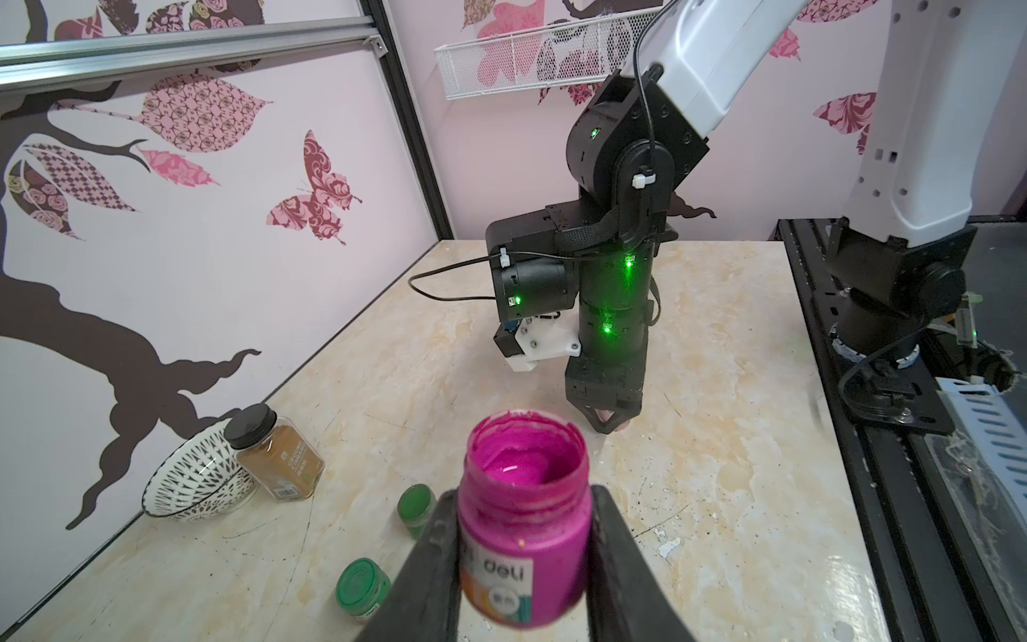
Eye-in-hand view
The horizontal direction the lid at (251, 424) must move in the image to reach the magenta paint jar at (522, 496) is right.
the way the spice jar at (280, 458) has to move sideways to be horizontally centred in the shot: right.
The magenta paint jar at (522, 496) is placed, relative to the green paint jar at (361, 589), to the right in this shot.
